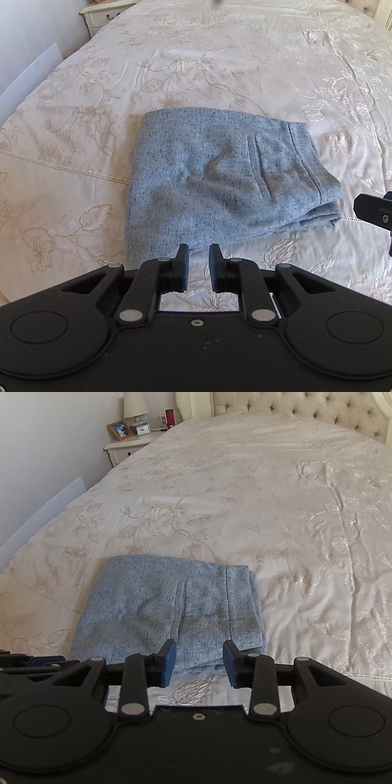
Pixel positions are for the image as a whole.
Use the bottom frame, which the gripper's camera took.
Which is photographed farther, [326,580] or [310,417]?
[310,417]

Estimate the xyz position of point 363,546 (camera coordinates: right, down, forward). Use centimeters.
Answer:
(40.9, -10.3, 42.7)

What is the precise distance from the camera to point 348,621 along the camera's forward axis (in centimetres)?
32.2

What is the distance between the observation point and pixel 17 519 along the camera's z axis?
1.034m

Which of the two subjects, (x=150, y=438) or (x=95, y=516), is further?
(x=150, y=438)

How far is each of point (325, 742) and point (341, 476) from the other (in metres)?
0.964

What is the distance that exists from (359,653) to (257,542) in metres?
0.300

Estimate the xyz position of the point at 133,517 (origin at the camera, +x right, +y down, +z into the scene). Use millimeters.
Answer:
(-166, -186, 553)

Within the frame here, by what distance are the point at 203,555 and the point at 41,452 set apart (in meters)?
1.434

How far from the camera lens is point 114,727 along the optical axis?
0.158 ft

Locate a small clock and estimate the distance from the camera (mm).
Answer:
(143, 430), 1408 mm

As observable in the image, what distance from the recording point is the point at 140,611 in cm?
35.0

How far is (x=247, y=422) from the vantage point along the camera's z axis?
106.4 cm

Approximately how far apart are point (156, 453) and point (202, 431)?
40.7cm

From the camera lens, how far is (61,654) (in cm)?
33.6

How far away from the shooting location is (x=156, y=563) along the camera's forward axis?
392 millimetres

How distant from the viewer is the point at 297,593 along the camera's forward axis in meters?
0.365

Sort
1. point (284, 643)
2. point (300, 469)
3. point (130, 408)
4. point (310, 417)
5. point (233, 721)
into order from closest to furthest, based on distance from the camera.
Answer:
point (233, 721)
point (284, 643)
point (300, 469)
point (310, 417)
point (130, 408)
